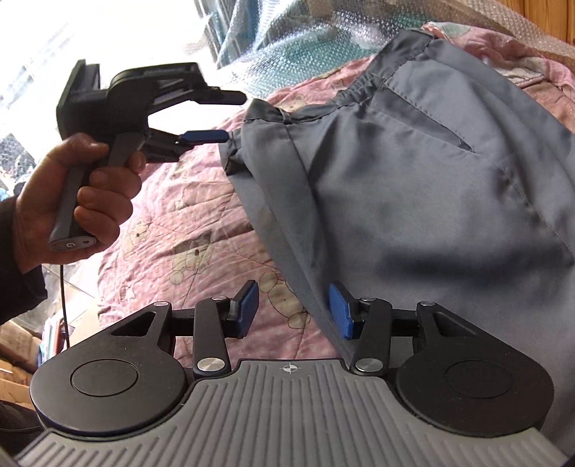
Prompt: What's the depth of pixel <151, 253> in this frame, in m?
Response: Maybe 0.278 m.

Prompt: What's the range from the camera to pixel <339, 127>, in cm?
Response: Somewhere near 27.0 cm.

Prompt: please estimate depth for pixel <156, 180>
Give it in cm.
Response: About 36.0 cm.

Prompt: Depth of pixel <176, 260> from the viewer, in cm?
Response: Somewhere near 25.7 cm.

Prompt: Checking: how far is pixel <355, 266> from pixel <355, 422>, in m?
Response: approx 0.153 m

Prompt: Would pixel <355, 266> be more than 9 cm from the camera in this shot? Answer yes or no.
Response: Yes.

